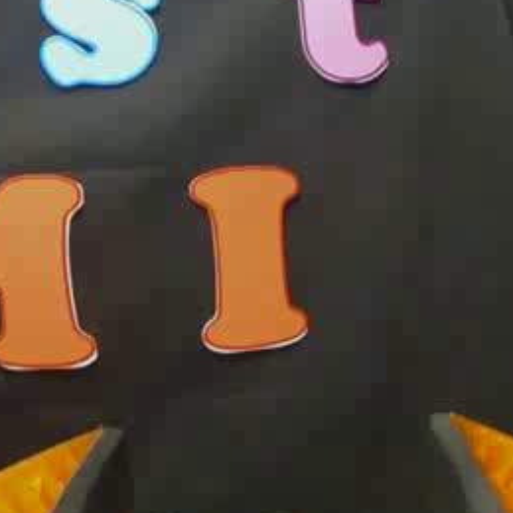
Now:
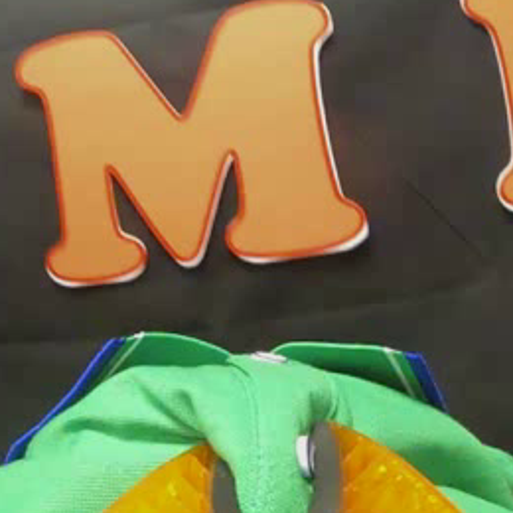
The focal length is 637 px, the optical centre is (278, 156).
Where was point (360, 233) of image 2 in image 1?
[90, 357]
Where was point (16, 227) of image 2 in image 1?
out of view
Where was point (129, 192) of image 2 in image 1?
out of view
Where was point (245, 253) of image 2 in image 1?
[3, 362]
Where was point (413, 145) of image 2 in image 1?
[133, 295]
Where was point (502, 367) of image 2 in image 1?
[197, 464]
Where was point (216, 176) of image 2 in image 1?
out of view
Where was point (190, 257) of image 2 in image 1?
out of view
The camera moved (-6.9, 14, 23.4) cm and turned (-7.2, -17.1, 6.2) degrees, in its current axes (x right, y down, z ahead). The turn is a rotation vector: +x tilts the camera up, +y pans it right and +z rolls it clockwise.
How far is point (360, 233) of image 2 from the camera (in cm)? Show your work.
In image 1: (90, 357)
Lens distortion: too large to triangulate
Depth ≈ 70.4 cm
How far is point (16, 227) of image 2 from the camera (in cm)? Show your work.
In image 1: out of view, so can't triangulate
Depth ≈ 72.0 cm
